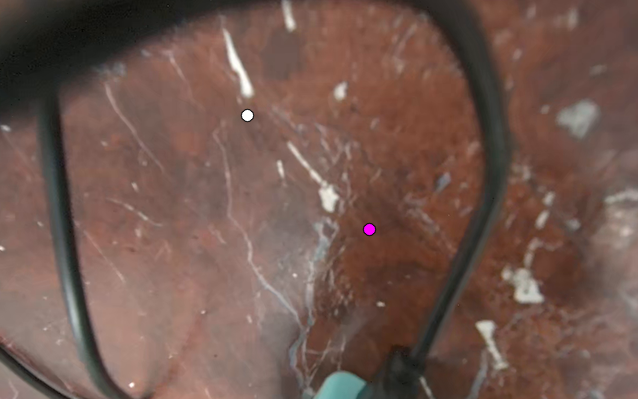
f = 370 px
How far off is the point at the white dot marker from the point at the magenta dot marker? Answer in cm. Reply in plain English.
Approximately 3 centimetres.
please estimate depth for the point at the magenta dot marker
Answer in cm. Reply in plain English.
About 7 centimetres.
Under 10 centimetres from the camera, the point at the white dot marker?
Yes.
